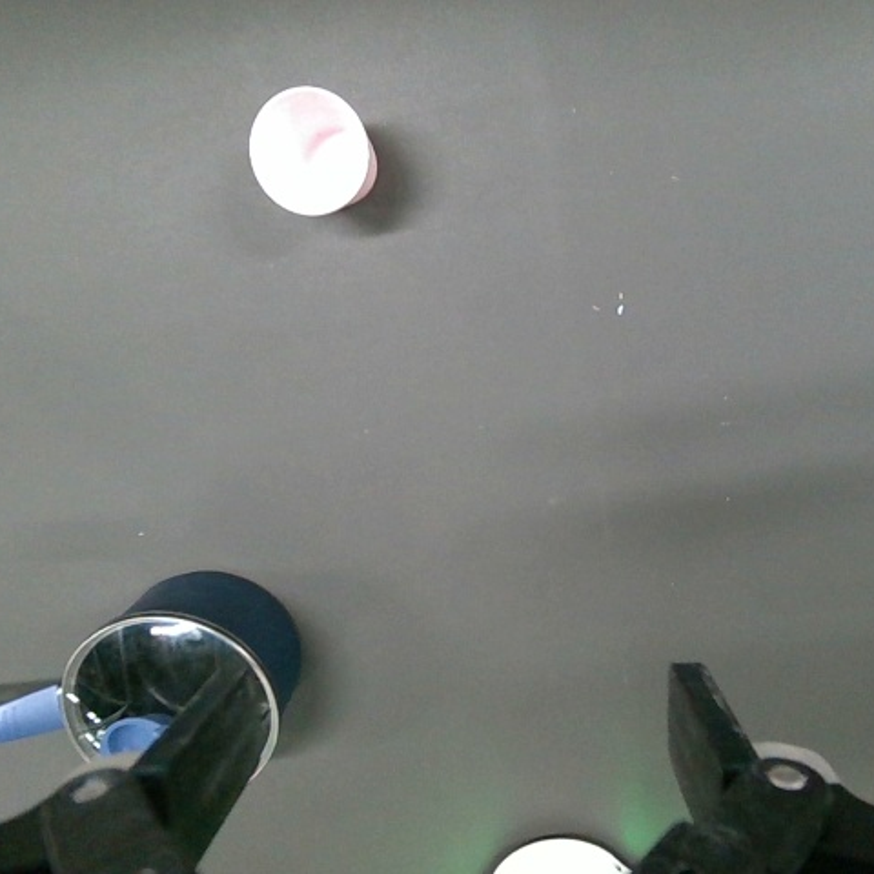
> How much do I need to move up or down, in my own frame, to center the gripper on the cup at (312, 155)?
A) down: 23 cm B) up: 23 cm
B) up: 23 cm
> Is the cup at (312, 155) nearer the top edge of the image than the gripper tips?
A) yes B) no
A) yes
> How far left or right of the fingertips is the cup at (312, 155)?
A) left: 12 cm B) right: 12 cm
A) left: 12 cm
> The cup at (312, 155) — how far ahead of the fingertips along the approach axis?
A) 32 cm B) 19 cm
A) 32 cm
